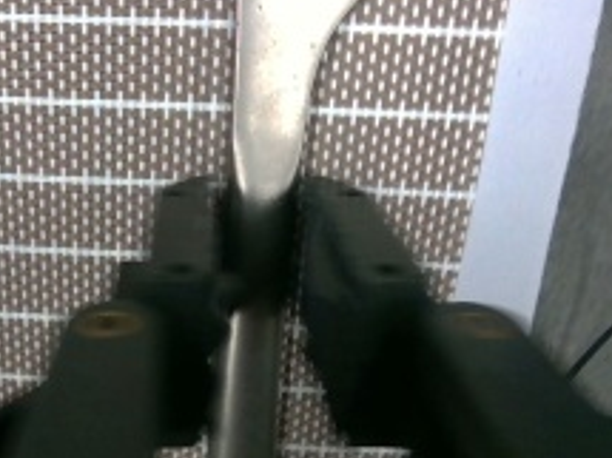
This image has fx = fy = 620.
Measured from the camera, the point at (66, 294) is 110 millimeters away.
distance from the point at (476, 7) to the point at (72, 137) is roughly 68 millimeters
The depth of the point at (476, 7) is 102 millimeters.
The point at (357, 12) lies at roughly 101 millimeters from the camera.
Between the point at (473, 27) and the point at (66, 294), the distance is 83 millimeters.
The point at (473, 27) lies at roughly 103 millimeters from the camera.
